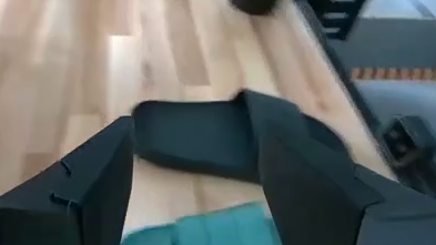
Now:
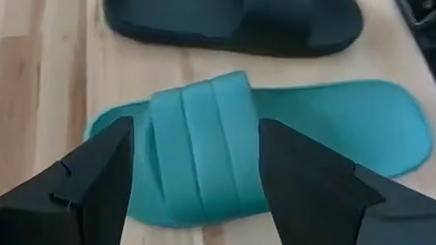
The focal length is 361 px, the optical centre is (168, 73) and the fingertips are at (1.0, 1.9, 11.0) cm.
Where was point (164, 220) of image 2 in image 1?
out of view
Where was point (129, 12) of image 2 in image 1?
[149, 138]
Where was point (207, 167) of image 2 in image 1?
out of view
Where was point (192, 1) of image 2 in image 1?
[205, 132]
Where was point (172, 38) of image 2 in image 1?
[187, 164]
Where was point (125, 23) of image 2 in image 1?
[146, 148]
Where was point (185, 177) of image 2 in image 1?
out of view
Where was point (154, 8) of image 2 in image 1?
[172, 136]
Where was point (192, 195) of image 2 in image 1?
out of view
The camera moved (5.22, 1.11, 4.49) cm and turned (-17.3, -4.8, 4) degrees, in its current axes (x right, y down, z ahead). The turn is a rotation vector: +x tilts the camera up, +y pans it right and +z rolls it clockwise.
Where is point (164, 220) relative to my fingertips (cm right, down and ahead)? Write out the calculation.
In image 1: out of view, so can't triangulate
Estimated depth ≈ 27.4 cm
Right of the camera = (x − centre x) × depth ÷ focal length = (164 − 168) × 27.4 ÷ 361 = -0.3 cm
Down from the camera = (y − centre y) × depth ÷ focal length = (220 − 73) × 27.4 ÷ 361 = 11.2 cm
Offset = (right, down, depth) − fingertips = (-0.3, 11.2, 27.4) − (1.0, 1.9, 11.0) = (-1.3, 9.3, 16.4) cm
Would the fingertips close on that exact spot? no
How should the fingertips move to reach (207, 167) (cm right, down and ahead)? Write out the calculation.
In image 1: out of view, so can't triangulate
Estimated depth ≈ 24.5 cm
Right of the camera = (x − centre x) × depth ÷ focal length = (207 − 168) × 24.5 ÷ 361 = 2.6 cm
Down from the camera = (y − centre y) × depth ÷ focal length = (167 − 73) × 24.5 ÷ 361 = 6.4 cm
Offset = (right, down, depth) − fingertips = (2.6, 6.4, 24.5) − (1.0, 1.9, 11.0) = (1.6, 4.5, 13.5) cm
Would the fingertips close on that exact spot? no
